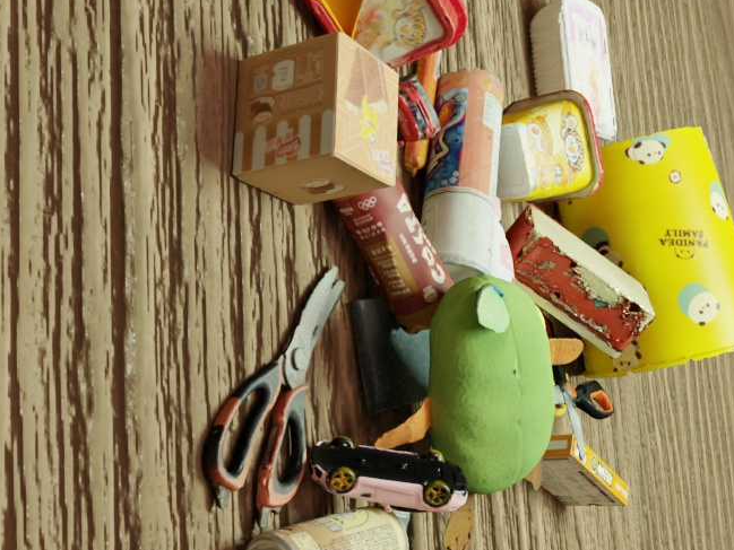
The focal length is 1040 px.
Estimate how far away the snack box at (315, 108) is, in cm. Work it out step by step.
Edge pixels: (315, 37), (315, 203)
Physical size across the line of sight ≈ 12.2 cm
Apparent size = 203 − 37 = 166 px
Depth = focal length × physical size / apparent size = 1040 × 12.2 / 166 = 76.4 cm
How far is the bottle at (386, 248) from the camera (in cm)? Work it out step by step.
Edge pixels: (357, 194), (428, 326)
Physical size across the line of sight ≈ 12.4 cm
Apparent size = √((428 − 357)² + (326 − 194)²) = 150 px
Depth = focal length × physical size / apparent size = 1040 × 12.4 / 150 = 86.0 cm
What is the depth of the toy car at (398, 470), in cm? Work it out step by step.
Edge pixels: (308, 462), (468, 492)
Physical size across the line of sight ≈ 12.3 cm
Apparent size = √((468 − 308)² + (492 − 462)²) = 163 px
Depth = focal length × physical size / apparent size = 1040 × 12.3 / 163 = 78.5 cm
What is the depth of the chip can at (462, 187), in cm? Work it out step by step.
Edge pixels: (457, 71), (468, 277)
Physical size across the line of sight ≈ 19.3 cm
Apparent size = √((468 − 457)² + (277 − 71)²) = 206 px
Depth = focal length × physical size / apparent size = 1040 × 19.3 / 206 = 97.4 cm
